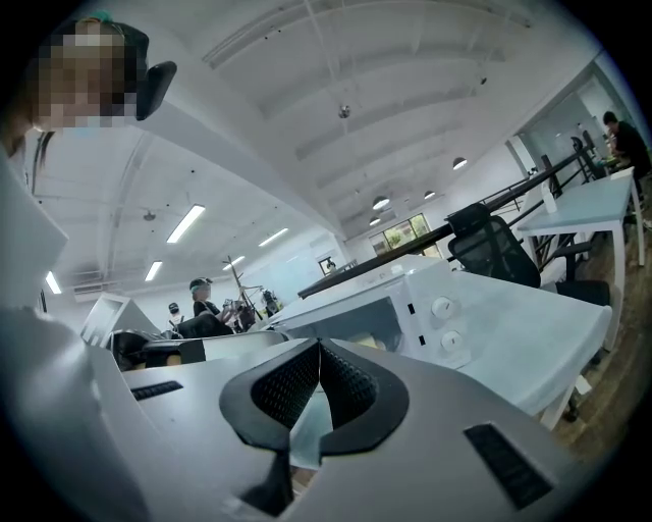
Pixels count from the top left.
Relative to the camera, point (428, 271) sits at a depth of 23.8 cm.
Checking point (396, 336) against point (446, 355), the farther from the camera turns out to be point (396, 336).
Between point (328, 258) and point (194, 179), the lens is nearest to point (194, 179).
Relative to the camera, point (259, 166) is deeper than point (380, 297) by 95.0 cm.
